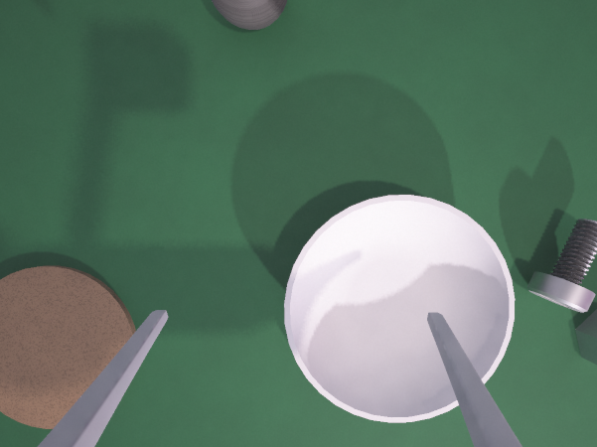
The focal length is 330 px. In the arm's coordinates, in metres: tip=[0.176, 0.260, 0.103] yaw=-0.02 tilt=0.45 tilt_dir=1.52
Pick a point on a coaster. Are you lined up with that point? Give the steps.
Coaster: at (44, 341)
Spot straight below the gripper: (302, 291)
Offset right in the image ≈ -0.155 m
Offset up in the image ≈ -0.034 m
Image right, in the arm's axes = (cos(yaw), sin(yaw)) = (cos(-0.02), sin(-0.02)) = (1.000, -0.020)
Image up, in the arm's axes = (-sin(yaw), cos(yaw)) = (0.020, 1.000)
Move = offset right × image right + offset up × image up = -0.155 × (1.000, -0.020) + (-0.034) × (0.020, 1.000) = (-0.156, -0.031) m
Goal = tip + move = (0.176, 0.260) + (-0.156, -0.031) = (0.020, 0.229) m
Distance to move = √((-0.156)² + (-0.031)²) = 0.159 m
Lined up (within 0.02 m)? 0.159 ≥ 0.02, so no
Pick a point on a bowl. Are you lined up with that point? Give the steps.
Bowl: at (386, 303)
Spot straight below the gripper: (302, 291)
Offset right in the image ≈ 0.050 m
Offset up in the image ≈ -0.010 m
Image right, in the arm's axes = (cos(yaw), sin(yaw)) = (cos(-0.02), sin(-0.02)) = (1.000, -0.020)
Image up, in the arm's axes = (-sin(yaw), cos(yaw)) = (0.020, 1.000)
Move = offset right × image right + offset up × image up = 0.050 × (1.000, -0.020) + (-0.010) × (0.020, 1.000) = (0.050, -0.011) m
Goal = tip + move = (0.176, 0.260) + (0.050, -0.011) = (0.226, 0.249) m
Distance to move = √(0.050² + (-0.011)²) = 0.051 m
Lined up (within 0.02 m)? 0.051 ≥ 0.02, so no
